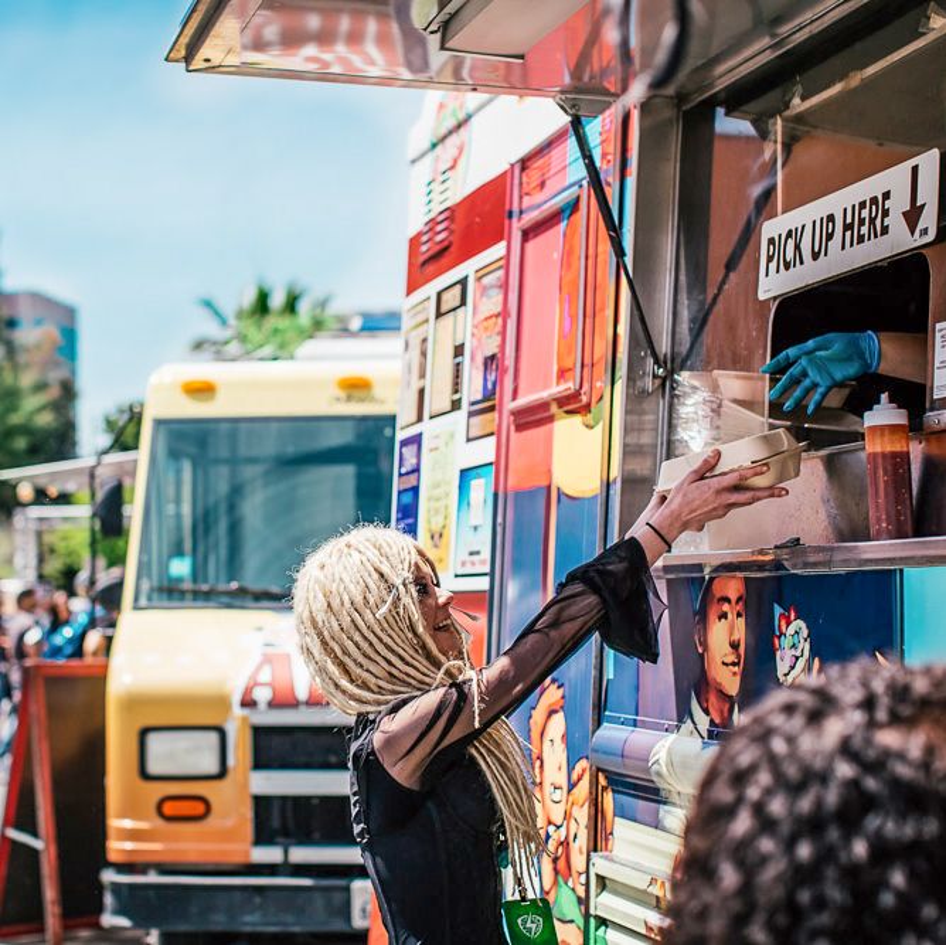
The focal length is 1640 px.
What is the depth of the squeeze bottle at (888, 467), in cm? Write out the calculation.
Edge pixels: (884, 393), (892, 540)
True size ≈ 25.7 cm
Apparent size = √((892 - 884)² + (540 - 393)²) = 147 px
Depth = focal length · true size / apparent size = 1640 · 25.7 / 147 = 286.7 cm
